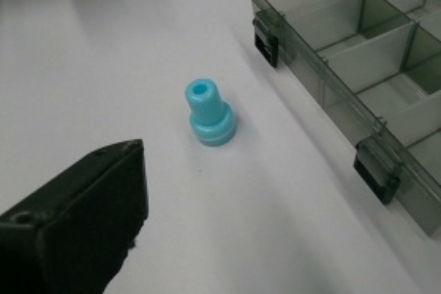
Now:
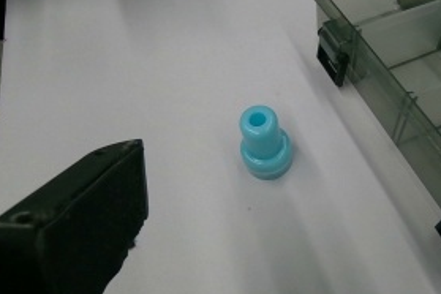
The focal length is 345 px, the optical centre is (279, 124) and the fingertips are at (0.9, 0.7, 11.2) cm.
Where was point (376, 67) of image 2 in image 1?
[301, 46]
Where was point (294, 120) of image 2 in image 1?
[237, 97]
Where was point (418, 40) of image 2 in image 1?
[337, 25]
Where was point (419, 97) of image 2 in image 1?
[330, 60]
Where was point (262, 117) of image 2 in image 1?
[204, 87]
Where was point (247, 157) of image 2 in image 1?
[195, 127]
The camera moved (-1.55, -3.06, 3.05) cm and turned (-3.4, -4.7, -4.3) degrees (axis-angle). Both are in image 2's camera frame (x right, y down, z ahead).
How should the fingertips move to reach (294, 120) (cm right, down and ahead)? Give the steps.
Match in image 1: (237, 97)
Lens distortion: small
With the camera's turn undone = (237, 97) rotated by (3.4, 4.7, 4.3) degrees = (268, 75)
Disparity in y = 75 − 120 = -45 px
Pixels from centre = 75 − 124 = -49 px
Depth = (focal length × move down − pixels from centre × move ahead) ÷ disparity = (345 × (-3.06) − (-49) × 3.05) ÷ (-45) = (-1055.7 − (-149.45)) ÷ (-45) = -906.25 ÷ (-45) = 20.1 cm
Right of the camera = (x − centre x) × depth ÷ focal length = (294 − 279) × 20.1 ÷ 345 = 0.9 cm
Down from the camera = (y − centre y) × depth ÷ focal length = (120 − 124) × 20.1 ÷ 345 = -0.2 cm
Offset = (right, down, depth) − fingertips = (0.9, -0.2, 20.1) − (0.9, 0.7, 11.2) = (0.0, -0.9, 8.9) cm
Is that point where the fingertips would close? no
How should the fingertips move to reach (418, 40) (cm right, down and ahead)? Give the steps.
Match in image 1: (337, 25)
Lens distortion: small
With the camera's turn undone = (337, 25) rotated by (3.4, 4.7, 4.3) degrees = (376, 6)
Disparity in x = 376 − 418 = -42 px
Pixels from centre = 376 − 279 = 97 px
Depth = (focal length × move right − pixels from centre × move ahead) ÷ disparity = (345 × (-1.55) − 97 × 3.05) ÷ (-42) = (-534.75 − 295.85) ÷ (-42) = -830.6 ÷ (-42) = 19.8 cm
Right of the camera = (x − centre x) × depth ÷ focal length = (418 − 279) × 19.8 ÷ 345 = 8.0 cm
Down from the camera = (y − centre y) × depth ÷ focal length = (40 − 124) × 19.8 ÷ 345 = -4.8 cm
Offset = (right, down, depth) − fingertips = (8.0, -4.8, 19.8) − (0.9, 0.7, 11.2) = (7.1, -5.5, 8.6) cm
Is that point where the fingertips would close? no
